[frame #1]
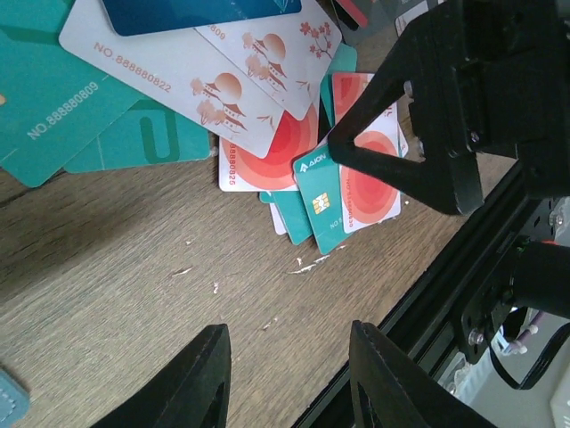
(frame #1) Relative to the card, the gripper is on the right.
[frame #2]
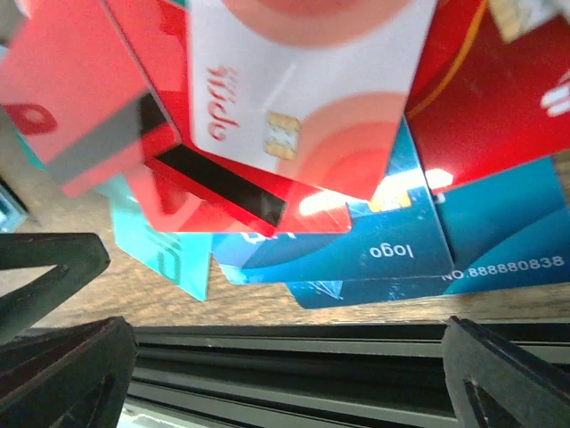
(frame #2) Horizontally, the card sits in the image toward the right.
